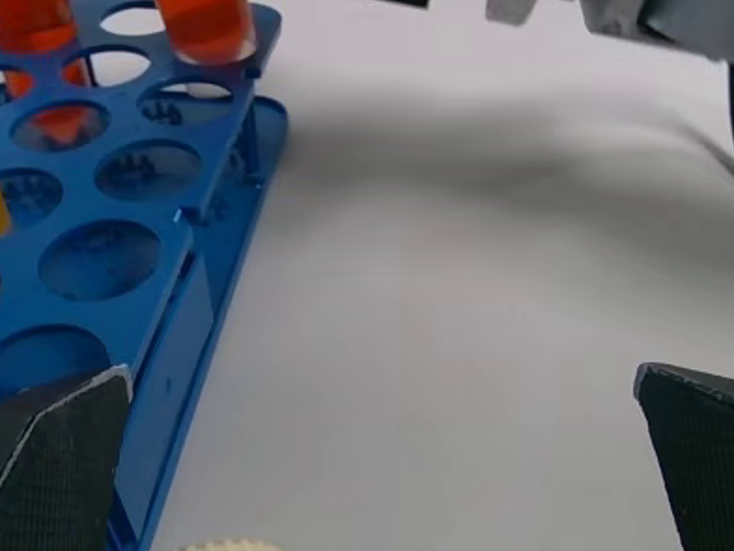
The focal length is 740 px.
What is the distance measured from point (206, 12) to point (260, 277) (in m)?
0.082

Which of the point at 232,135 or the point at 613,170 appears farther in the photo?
the point at 613,170

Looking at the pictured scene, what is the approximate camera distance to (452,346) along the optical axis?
0.685ft

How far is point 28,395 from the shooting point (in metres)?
0.082

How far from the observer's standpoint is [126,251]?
0.179 metres

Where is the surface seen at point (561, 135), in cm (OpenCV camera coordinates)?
(7.2, -5.2, 28.4)

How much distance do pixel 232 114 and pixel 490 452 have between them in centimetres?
11.8

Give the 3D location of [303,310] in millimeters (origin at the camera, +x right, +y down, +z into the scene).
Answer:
(-19, 11, 219)

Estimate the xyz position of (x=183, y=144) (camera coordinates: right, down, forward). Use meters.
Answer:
(-0.051, -0.036, 0.204)

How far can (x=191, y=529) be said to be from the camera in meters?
0.168

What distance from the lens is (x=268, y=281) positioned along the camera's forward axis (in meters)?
0.228

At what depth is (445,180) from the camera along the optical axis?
264mm

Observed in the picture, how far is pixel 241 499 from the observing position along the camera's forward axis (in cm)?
17.4

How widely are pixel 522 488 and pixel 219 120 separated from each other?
0.424 feet

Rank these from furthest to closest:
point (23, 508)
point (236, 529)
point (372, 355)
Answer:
1. point (372, 355)
2. point (236, 529)
3. point (23, 508)

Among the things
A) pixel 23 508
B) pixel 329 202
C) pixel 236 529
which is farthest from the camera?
pixel 329 202

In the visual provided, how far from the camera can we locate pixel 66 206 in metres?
0.184

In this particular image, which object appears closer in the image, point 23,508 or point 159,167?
point 23,508

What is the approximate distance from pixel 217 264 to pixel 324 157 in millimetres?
70

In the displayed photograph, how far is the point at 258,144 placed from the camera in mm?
273

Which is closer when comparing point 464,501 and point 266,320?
point 464,501

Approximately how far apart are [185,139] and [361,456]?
0.325 feet

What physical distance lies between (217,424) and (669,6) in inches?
6.52
